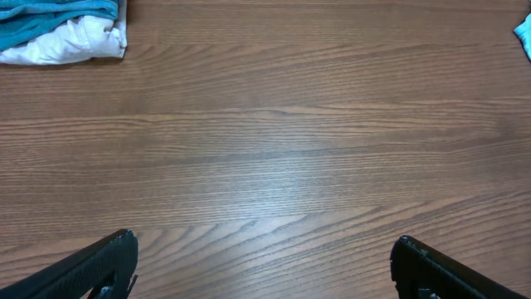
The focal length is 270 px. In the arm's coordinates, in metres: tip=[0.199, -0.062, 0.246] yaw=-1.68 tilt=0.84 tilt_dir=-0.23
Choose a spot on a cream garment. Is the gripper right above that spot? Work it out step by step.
Cream garment: pixel (87, 37)
Where the gripper would land: (236, 252)
Error right in the image ≈ -0.215 m
Error up in the image ≈ 0.265 m
Image right, in the arm's axes = (cos(yaw), sin(yaw)) = (cos(-1.68), sin(-1.68)) = (-0.109, -0.994)
Image up, in the arm's axes = (-sin(yaw), cos(yaw)) = (0.994, -0.109)
Move = error right × image right + error up × image up = -0.215 × (-0.109, -0.994) + 0.265 × (0.994, -0.109) = (0.287, 0.185) m
Target = tip + move = (0.199, -0.062) + (0.287, 0.185) = (0.486, 0.123) m
Length of the move = √(0.287² + 0.185²) = 0.341 m
Lined up (within 0.02 m)? 0.341 ≥ 0.02, so no
